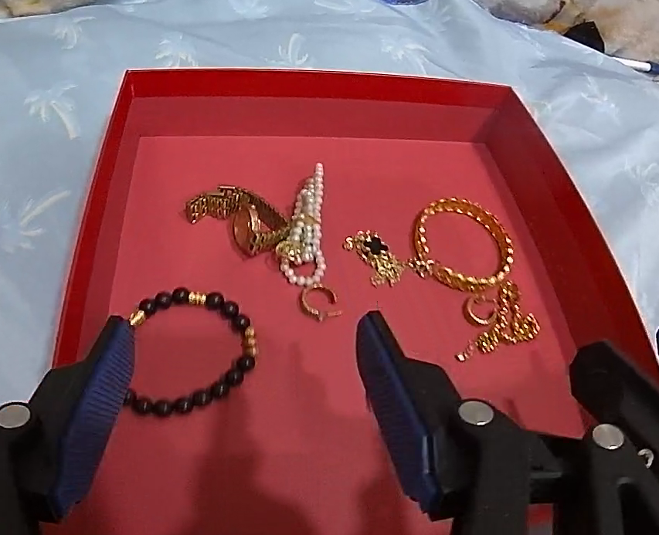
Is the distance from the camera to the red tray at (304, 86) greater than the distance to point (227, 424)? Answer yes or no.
Yes
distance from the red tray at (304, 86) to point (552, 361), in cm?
Taking depth into account, the red tray at (304, 86) and point (552, 361) are 20.4 centimetres apart.
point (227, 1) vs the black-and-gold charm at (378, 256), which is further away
Of the pair point (227, 1) and the black-and-gold charm at (378, 256), the one farther out is point (227, 1).
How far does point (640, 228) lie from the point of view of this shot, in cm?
From the viewpoint of this photo, point (640, 228) is 29.1 centimetres away.
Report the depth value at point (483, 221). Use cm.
From the lens, point (483, 221) is about 26.9 centimetres away.
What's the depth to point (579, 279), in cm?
In camera coordinates, point (579, 279) has a depth of 23.0 centimetres.
